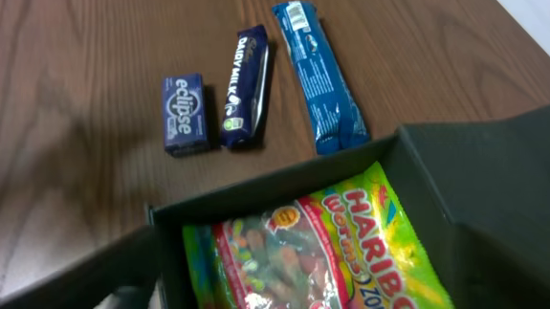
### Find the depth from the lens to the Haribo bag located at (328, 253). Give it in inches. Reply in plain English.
The distance between the lens and the Haribo bag located at (328, 253) is 9.2 in.

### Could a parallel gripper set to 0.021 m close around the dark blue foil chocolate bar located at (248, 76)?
no

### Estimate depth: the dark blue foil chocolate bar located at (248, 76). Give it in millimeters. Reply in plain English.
From the lens, the dark blue foil chocolate bar located at (248, 76) is about 310 mm away.

